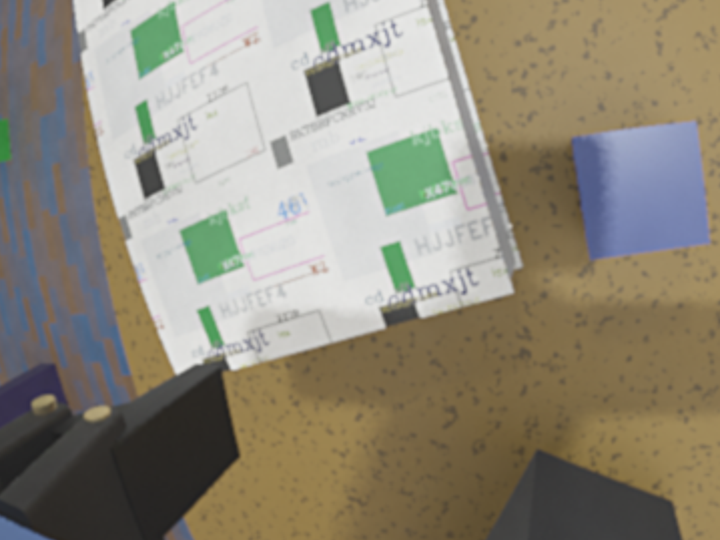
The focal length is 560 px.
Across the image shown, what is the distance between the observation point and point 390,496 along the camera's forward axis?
235mm

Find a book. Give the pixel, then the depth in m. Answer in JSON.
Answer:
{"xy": [281, 89], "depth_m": 0.171}

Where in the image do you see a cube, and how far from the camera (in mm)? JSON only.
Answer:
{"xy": [640, 189], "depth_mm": 138}

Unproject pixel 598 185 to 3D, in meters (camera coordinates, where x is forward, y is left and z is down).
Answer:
(0.142, -0.065, -0.024)

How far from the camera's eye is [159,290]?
0.207m

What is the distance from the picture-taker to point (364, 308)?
177 millimetres

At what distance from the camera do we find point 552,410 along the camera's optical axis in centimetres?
19.9

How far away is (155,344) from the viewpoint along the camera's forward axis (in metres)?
0.261

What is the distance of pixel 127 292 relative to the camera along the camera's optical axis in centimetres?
26.0

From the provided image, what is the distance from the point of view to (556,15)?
0.547 feet

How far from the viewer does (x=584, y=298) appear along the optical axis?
0.606 ft
